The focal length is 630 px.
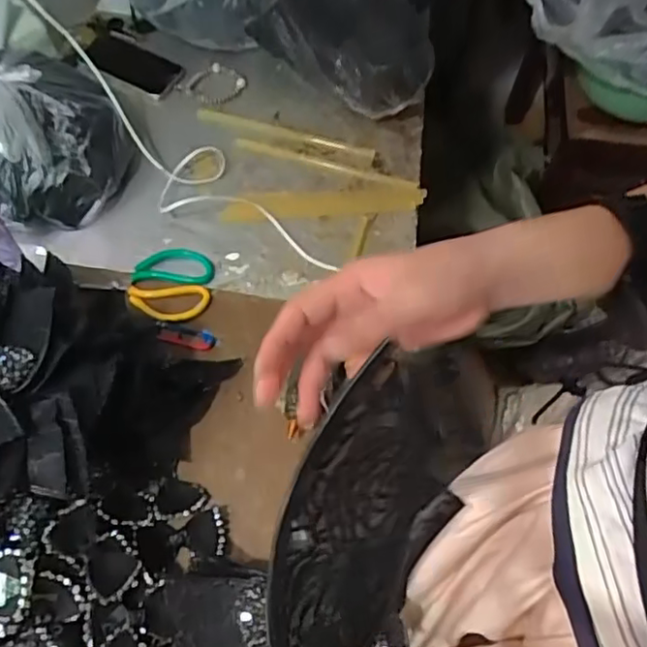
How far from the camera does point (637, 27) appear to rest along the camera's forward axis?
3.597 feet

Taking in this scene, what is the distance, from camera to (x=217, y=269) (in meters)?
0.828

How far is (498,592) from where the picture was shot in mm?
472

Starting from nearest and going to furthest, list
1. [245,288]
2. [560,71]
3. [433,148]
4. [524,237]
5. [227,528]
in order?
[524,237], [227,528], [245,288], [560,71], [433,148]

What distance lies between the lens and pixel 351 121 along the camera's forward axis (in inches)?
37.54

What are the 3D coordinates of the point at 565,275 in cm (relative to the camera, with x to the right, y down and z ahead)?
(14.9, -2.9, 39.8)

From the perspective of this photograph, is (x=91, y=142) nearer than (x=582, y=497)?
No

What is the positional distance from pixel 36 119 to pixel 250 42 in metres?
0.386

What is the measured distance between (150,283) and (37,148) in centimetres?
21.7

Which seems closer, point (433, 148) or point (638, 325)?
point (638, 325)

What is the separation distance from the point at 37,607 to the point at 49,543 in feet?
0.180

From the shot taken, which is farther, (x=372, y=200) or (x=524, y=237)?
(x=372, y=200)

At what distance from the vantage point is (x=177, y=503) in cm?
65.6

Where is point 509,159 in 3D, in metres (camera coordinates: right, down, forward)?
(0.391, -0.343, 1.372)

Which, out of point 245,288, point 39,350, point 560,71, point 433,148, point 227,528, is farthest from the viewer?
point 433,148

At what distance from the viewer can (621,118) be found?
1.255 meters

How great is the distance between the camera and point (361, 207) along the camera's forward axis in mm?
874

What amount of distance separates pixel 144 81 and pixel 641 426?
855 millimetres

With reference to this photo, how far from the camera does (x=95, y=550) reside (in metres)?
0.560

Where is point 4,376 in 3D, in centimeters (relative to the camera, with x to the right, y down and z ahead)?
(-29.8, 5.0, 57.3)

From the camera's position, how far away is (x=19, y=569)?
511mm

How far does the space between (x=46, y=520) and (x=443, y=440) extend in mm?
1014

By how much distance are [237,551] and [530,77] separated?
1.640 meters
